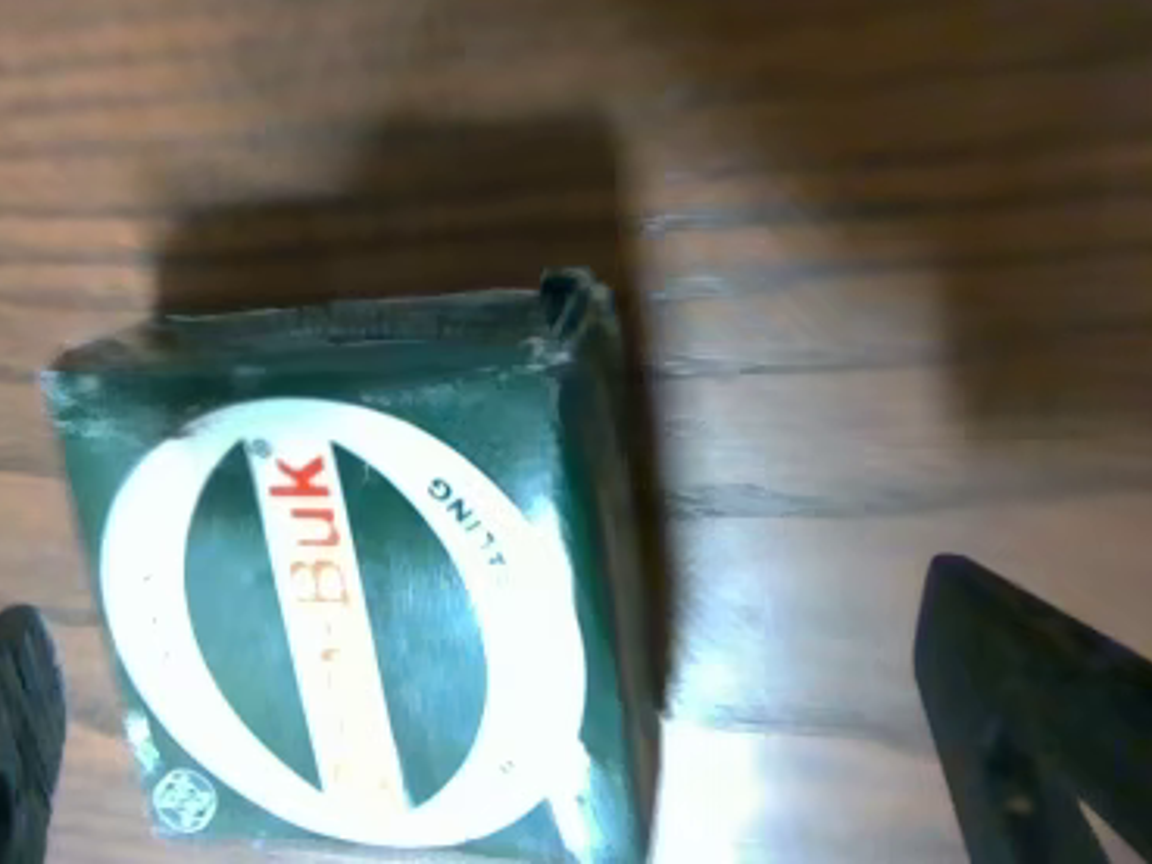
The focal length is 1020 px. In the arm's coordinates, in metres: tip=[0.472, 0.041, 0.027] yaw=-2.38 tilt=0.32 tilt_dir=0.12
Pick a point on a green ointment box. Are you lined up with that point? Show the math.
Green ointment box: at (344, 460)
Where the gripper would land: (478, 618)
Error right in the picture ~ -0.014 m
Error up in the picture ~ 0.016 m
Picture right, in the arm's axes = (cos(yaw), sin(yaw)) = (cos(-2.38), sin(-2.38)) = (-0.724, -0.690)
Picture up, in the arm's axes = (-sin(yaw), cos(yaw)) = (0.690, -0.724)
Move = error right * picture right + error up * picture up = -0.014 * (-0.724, -0.690) + 0.016 * (0.690, -0.724) = (0.021, -0.002) m
New position = tip + move = (0.472, 0.041) + (0.021, -0.002) = (0.493, 0.039) m
Distance to move = sqrt(0.021**2 + (-0.002)**2) = 0.021 m
Lined up (within 0.02 m)? 0.021 >= 0.02, so no
